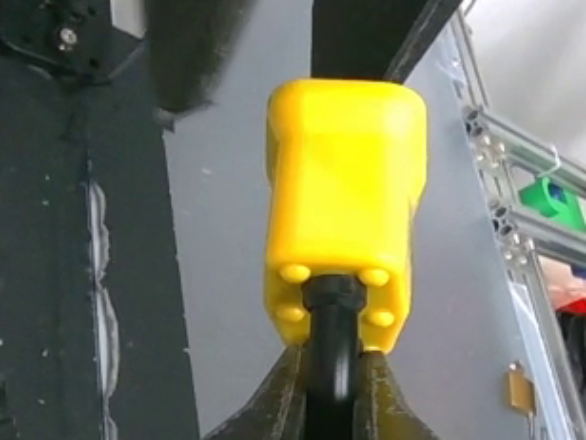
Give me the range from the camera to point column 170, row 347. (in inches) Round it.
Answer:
It's roughly 16 inches from the lens.
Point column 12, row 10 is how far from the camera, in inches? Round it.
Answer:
17 inches.
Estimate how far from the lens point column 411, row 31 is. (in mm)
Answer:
140 millimeters.
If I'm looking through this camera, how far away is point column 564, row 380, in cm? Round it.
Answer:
70 centimeters from the camera.
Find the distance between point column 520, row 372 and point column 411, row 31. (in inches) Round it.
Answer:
Looks like 22 inches.
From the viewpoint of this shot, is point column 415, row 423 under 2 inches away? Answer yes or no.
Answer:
no
